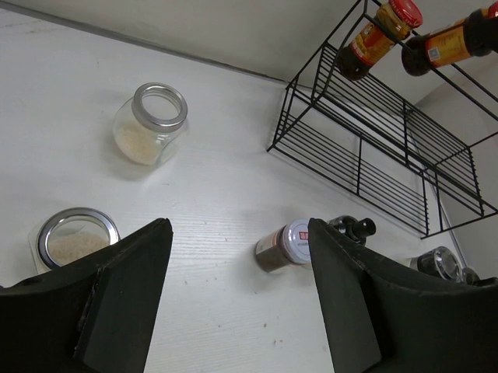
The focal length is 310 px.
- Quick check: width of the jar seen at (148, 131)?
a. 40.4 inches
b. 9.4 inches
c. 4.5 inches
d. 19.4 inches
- c
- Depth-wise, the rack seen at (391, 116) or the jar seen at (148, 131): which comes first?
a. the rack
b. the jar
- b
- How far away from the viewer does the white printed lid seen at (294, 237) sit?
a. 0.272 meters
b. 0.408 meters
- b
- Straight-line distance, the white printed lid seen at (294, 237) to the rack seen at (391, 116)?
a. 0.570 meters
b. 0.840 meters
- a
